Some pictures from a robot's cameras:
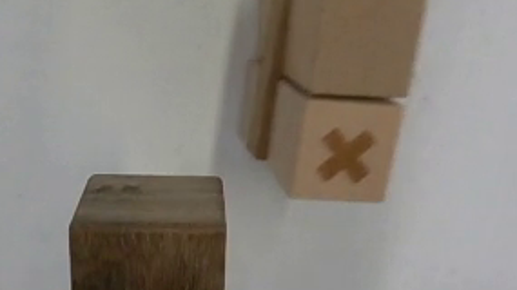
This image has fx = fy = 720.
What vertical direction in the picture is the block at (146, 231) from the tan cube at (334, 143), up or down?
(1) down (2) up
1
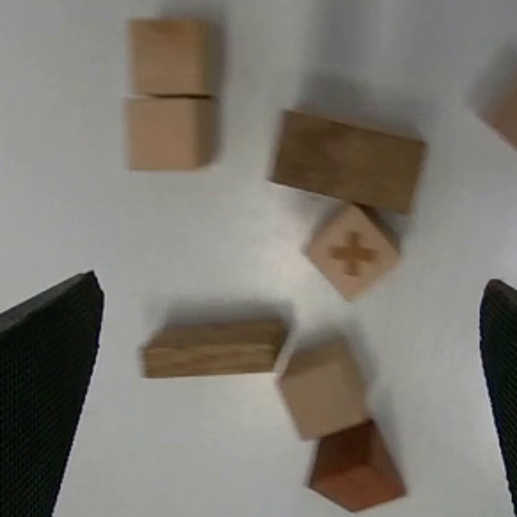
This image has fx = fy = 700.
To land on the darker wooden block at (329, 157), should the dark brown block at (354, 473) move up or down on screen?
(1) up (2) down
1
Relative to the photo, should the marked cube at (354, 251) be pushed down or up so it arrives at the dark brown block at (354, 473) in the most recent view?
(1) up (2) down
2
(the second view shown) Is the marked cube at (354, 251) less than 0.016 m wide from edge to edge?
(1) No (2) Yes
1
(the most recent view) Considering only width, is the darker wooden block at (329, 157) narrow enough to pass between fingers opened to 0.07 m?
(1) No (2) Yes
2
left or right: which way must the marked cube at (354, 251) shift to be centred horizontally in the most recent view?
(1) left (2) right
1
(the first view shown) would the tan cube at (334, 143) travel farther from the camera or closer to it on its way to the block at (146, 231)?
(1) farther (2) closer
2
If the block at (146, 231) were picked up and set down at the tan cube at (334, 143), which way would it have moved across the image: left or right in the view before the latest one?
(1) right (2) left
1
